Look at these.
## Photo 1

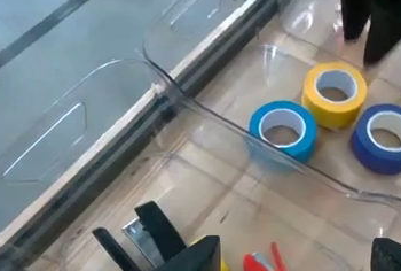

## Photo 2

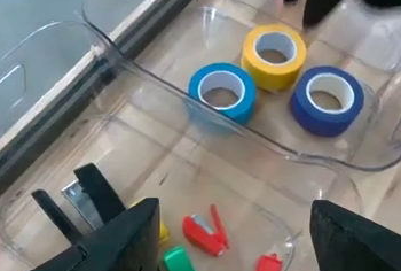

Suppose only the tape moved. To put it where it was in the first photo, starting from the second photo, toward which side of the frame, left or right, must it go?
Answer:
right
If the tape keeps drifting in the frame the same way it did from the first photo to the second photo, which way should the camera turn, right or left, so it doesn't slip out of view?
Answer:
left
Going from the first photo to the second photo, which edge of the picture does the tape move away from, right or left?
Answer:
right
